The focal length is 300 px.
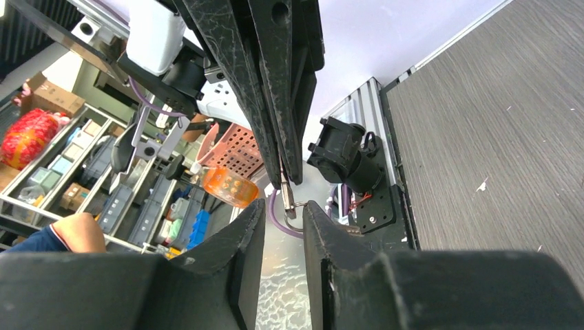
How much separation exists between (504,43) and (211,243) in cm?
56.9

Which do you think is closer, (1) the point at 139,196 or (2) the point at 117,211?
(2) the point at 117,211

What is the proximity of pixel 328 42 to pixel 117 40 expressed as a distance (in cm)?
48.7

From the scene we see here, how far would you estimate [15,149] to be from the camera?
312.8 cm

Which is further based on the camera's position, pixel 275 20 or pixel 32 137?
pixel 32 137

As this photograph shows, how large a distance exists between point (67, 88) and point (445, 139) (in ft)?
14.952

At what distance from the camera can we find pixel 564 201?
303 millimetres

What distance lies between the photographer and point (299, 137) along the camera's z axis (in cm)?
17.0

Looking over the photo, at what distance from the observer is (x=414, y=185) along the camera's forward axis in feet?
1.522

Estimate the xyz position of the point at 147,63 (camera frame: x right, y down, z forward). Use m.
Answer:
(-0.190, -0.143, 0.401)

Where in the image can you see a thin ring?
(293,224)

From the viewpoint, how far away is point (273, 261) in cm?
65.7

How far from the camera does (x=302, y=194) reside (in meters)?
0.713

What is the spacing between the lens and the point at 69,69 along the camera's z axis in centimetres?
377.4

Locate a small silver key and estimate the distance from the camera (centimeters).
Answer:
(287, 195), 15.3 centimeters

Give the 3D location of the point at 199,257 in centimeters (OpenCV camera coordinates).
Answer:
(-2.2, 2.2, 7.5)

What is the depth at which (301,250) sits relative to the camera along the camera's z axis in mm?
601

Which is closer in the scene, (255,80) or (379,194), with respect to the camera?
(255,80)

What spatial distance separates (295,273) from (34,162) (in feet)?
12.707
